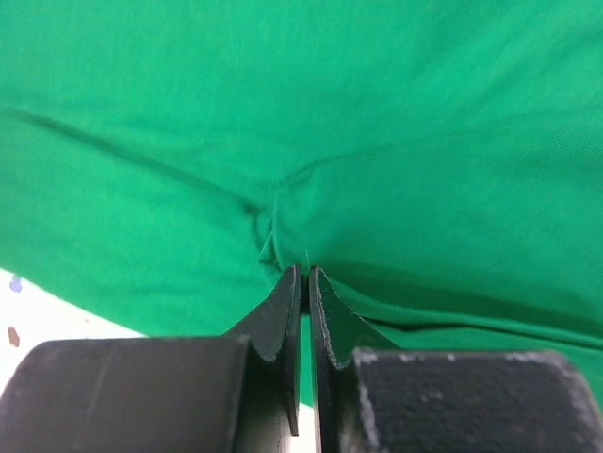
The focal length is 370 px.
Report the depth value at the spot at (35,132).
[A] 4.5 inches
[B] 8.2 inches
B
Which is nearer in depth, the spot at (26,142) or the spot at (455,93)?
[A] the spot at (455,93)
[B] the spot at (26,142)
A
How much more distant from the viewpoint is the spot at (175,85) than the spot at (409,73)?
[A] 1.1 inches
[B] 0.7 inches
A
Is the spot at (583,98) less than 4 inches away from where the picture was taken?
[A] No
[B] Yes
A
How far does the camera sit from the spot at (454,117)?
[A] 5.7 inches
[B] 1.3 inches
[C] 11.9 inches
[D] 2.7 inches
A
